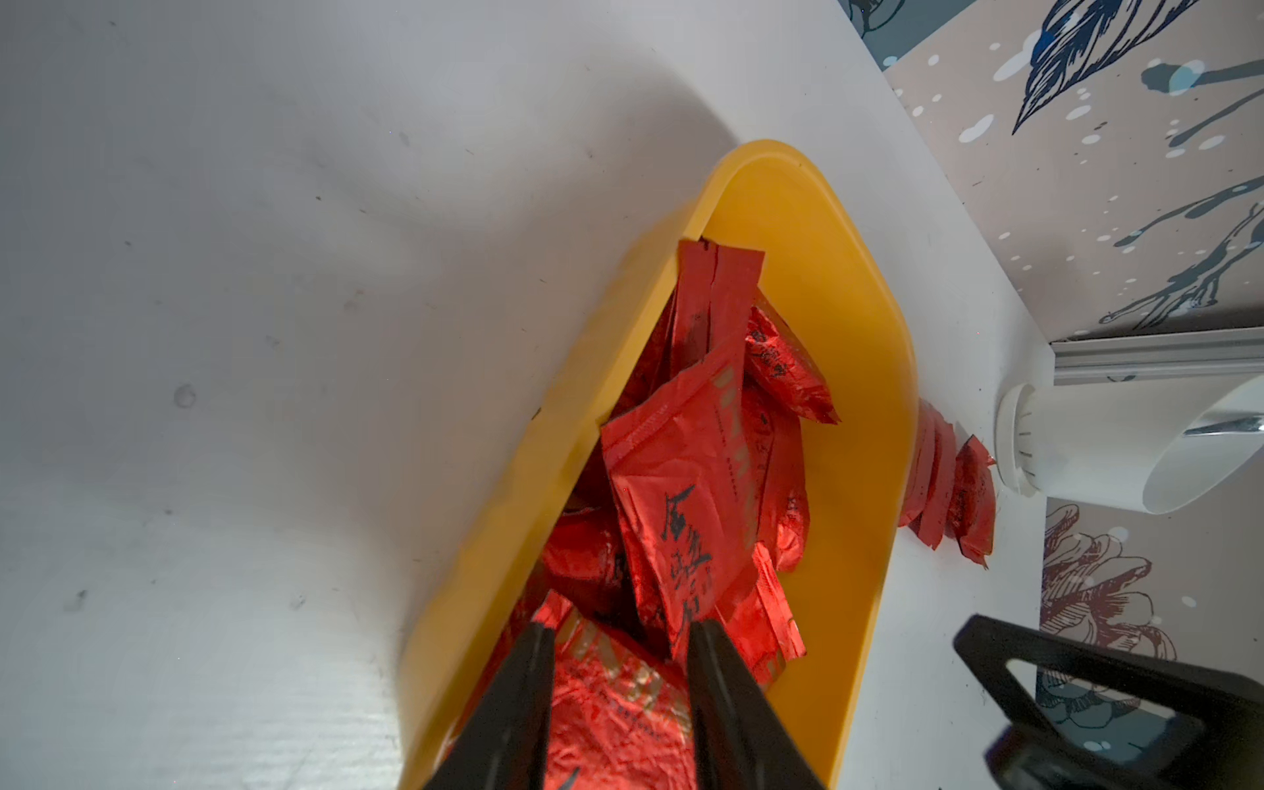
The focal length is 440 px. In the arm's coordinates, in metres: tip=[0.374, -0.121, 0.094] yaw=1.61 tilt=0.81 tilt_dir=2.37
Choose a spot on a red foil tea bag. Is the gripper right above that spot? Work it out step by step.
Red foil tea bag: at (783, 368)
Where the gripper would land: (527, 572)
Error right in the picture ≈ 0.108 m
Error up in the picture ≈ 0.062 m
Picture right, in the arm's axes = (cos(yaw), sin(yaw)) = (cos(1.61), sin(1.61)) = (-0.039, 0.999)
Picture up, in the arm's axes = (-sin(yaw), cos(yaw)) = (-0.999, -0.039)
Move = error right * picture right + error up * picture up = 0.108 * (-0.039, 0.999) + 0.062 * (-0.999, -0.039) = (-0.066, 0.105) m
Goal = tip + move = (0.374, -0.121) + (-0.066, 0.105) = (0.308, -0.016) m
Distance to move = sqrt((-0.066)^2 + 0.105^2) = 0.124 m
Lined up (within 0.02 m)? 0.124 >= 0.02, so no
